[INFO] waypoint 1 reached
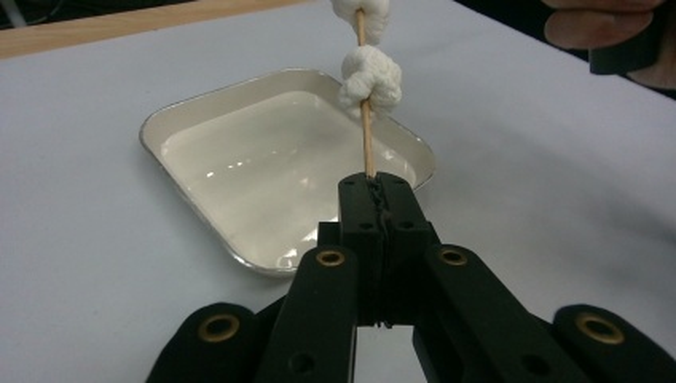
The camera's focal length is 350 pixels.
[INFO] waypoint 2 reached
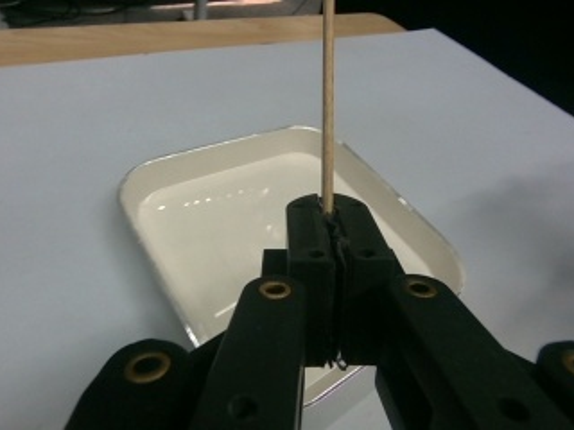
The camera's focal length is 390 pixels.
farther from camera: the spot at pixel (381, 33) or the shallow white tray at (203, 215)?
In this photo, of the spot at pixel (381, 33) and the shallow white tray at (203, 215), the more distant one is the spot at pixel (381, 33).

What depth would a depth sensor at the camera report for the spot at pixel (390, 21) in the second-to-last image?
Along the camera's viewing axis, the spot at pixel (390, 21) in the second-to-last image is 41.8 centimetres out.

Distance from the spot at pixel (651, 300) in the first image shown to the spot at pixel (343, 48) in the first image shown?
The actual distance between the spot at pixel (343, 48) in the first image shown and the spot at pixel (651, 300) in the first image shown is close to 31.9 centimetres.

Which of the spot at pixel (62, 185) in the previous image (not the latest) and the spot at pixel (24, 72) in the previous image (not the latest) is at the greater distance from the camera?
Between the spot at pixel (24, 72) in the previous image (not the latest) and the spot at pixel (62, 185) in the previous image (not the latest), the one that lies farther from the camera is the spot at pixel (24, 72) in the previous image (not the latest).

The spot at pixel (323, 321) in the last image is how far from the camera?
From where the picture was taken, the spot at pixel (323, 321) in the last image is about 7.7 centimetres away.

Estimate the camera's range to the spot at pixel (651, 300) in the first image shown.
The spot at pixel (651, 300) in the first image shown sits 20.4 centimetres from the camera.

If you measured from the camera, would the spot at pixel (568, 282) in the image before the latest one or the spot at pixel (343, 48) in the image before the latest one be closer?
The nearer to the camera, of the spot at pixel (568, 282) in the image before the latest one and the spot at pixel (343, 48) in the image before the latest one, is the spot at pixel (568, 282) in the image before the latest one.

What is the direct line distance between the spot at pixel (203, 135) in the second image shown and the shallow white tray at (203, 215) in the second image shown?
The segment joining the spot at pixel (203, 135) in the second image shown and the shallow white tray at (203, 215) in the second image shown has a length of 7.6 centimetres.

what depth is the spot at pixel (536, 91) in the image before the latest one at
The camera sees the spot at pixel (536, 91) in the image before the latest one at a depth of 35.7 centimetres.

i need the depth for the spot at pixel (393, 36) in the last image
The depth of the spot at pixel (393, 36) in the last image is 46.8 centimetres.

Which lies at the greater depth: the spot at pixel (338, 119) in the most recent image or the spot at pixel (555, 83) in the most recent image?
Between the spot at pixel (338, 119) in the most recent image and the spot at pixel (555, 83) in the most recent image, the more distant from the lens is the spot at pixel (555, 83) in the most recent image.

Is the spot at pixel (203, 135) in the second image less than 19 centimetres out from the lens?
no

